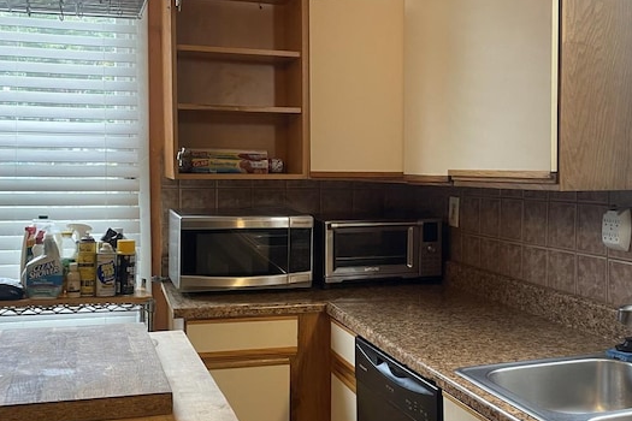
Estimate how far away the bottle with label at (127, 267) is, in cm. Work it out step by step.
Edge pixels: (126, 239), (126, 295)
Physical size ≈ 20.5 cm
Size in the image = 295 - 239 = 56 px
Focal length ≈ 740 px
Distance = focal length * physical size / size in the image = 740 * 20.5 / 56 = 270.9 cm
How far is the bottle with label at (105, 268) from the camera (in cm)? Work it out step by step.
Edge pixels: (106, 241), (105, 296)
Physical size ≈ 19.5 cm
Size in the image = sqrt((106 - 105)^2 + (296 - 241)^2) = 55 px
Distance = focal length * physical size / size in the image = 740 * 19.5 / 55 = 262.4 cm
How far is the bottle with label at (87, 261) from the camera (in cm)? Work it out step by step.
Edge pixels: (87, 233), (87, 296)
Physical size ≈ 22.3 cm
Size in the image = 296 - 233 = 63 px
Distance = focal length * physical size / size in the image = 740 * 22.3 / 63 = 261.9 cm
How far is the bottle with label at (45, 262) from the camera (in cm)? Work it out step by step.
Edge pixels: (46, 232), (45, 297)
Physical size ≈ 22.6 cm
Size in the image = sqrt((46 - 45)^2 + (297 - 232)^2) = 65 px
Distance = focal length * physical size / size in the image = 740 * 22.6 / 65 = 257.3 cm
